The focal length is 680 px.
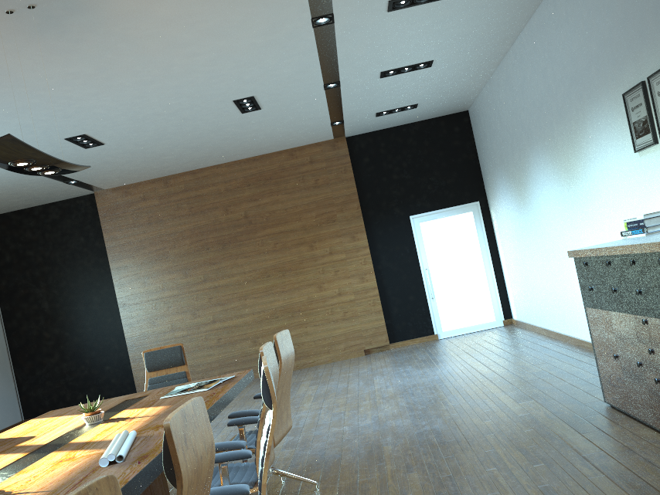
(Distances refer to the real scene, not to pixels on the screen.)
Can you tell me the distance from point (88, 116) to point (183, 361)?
317cm

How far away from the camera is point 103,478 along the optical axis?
134cm

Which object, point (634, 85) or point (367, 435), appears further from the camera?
point (367, 435)

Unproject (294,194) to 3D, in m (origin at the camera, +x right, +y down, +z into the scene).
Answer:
(-0.61, -0.90, 11.70)

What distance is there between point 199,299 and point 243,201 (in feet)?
6.02

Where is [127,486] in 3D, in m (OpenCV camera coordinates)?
(-0.79, 0.93, 2.61)

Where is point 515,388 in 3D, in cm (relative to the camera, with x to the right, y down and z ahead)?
(179, 136, 655)

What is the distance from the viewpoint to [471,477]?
424 centimetres

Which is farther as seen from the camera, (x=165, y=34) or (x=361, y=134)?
(x=361, y=134)

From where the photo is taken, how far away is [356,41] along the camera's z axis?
7.06m

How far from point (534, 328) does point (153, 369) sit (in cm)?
603

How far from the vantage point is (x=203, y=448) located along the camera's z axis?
2.14 meters

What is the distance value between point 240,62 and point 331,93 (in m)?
2.12

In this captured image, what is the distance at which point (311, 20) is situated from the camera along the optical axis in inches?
246

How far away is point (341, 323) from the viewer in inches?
456

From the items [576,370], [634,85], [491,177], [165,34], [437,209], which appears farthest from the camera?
[437,209]

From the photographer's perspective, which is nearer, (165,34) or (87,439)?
(87,439)

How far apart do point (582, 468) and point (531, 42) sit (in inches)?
204

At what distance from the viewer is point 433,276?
11.7 metres

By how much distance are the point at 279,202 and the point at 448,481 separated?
7.94 meters

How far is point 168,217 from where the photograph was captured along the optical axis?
464 inches

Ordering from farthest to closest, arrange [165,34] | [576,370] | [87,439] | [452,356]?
[452,356] > [576,370] > [165,34] > [87,439]

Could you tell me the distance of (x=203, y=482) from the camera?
2.15 meters
